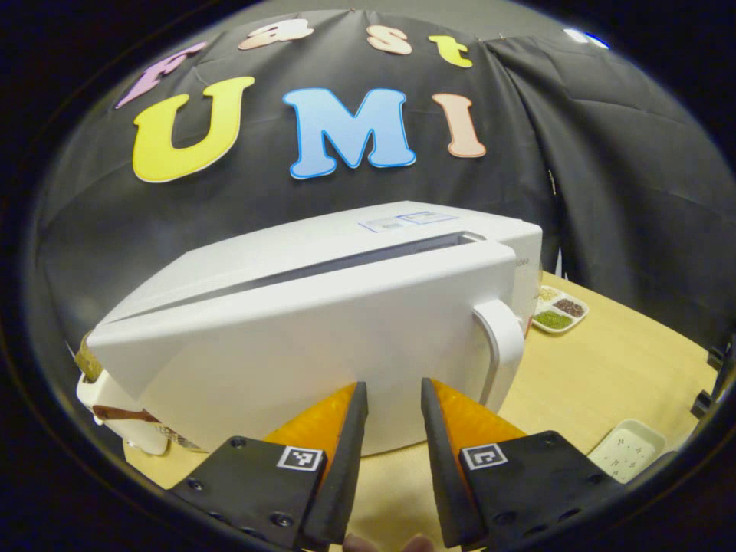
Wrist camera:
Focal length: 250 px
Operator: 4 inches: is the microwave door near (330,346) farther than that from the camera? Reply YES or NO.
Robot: YES
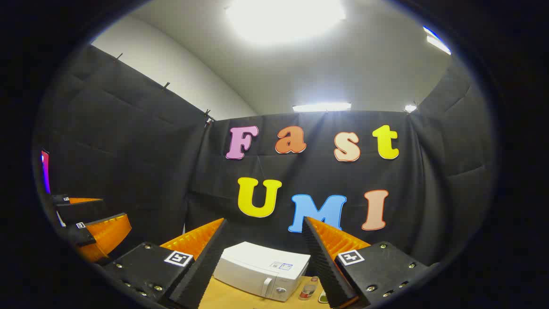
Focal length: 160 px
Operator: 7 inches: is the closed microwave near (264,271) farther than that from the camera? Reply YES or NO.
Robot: YES
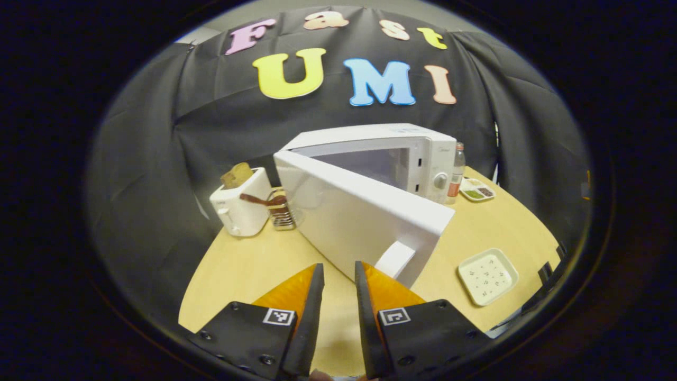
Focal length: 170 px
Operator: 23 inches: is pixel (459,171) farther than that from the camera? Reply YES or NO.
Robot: NO
